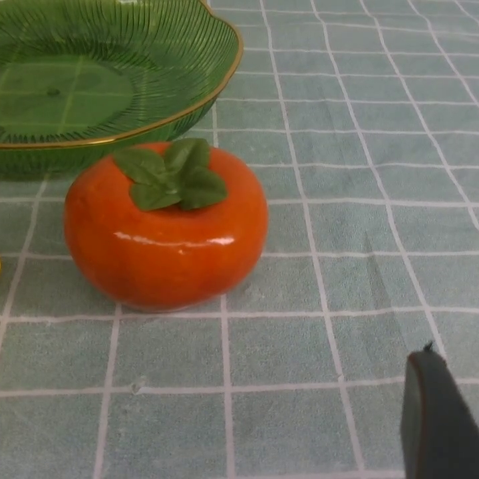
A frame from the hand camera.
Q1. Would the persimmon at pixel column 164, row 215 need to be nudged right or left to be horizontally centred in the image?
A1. right

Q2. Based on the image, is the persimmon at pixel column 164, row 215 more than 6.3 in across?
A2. no

